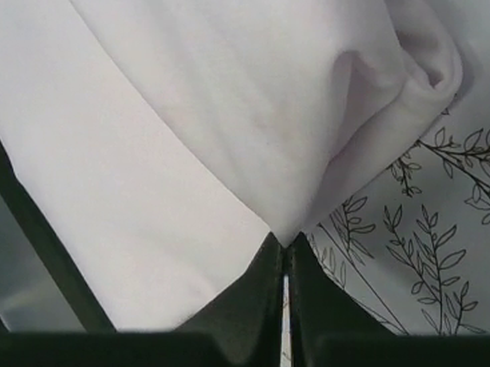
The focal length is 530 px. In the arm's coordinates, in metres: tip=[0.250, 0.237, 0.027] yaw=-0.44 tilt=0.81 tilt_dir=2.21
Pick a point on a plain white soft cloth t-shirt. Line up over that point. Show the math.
Plain white soft cloth t-shirt: pixel (200, 55)
Spot straight below the gripper: (321, 219)
Gap right in the picture ~ -0.021 m
Gap up in the picture ~ 0.052 m
Picture right, in the arm's axes = (cos(yaw), sin(yaw)) = (cos(-0.44), sin(-0.44)) = (0.905, -0.426)
Picture up, in the arm's axes = (-sin(yaw), cos(yaw)) = (0.426, 0.905)
Move = gap right * picture right + gap up * picture up = -0.021 * (0.905, -0.426) + 0.052 * (0.426, 0.905) = (0.003, 0.056) m
New position = tip + move = (0.250, 0.237) + (0.003, 0.056) = (0.253, 0.293) m
Length of the move = sqrt(0.003**2 + 0.056**2) = 0.056 m
Lined up before the move (within 0.02 m)? 0.056 >= 0.02, so no
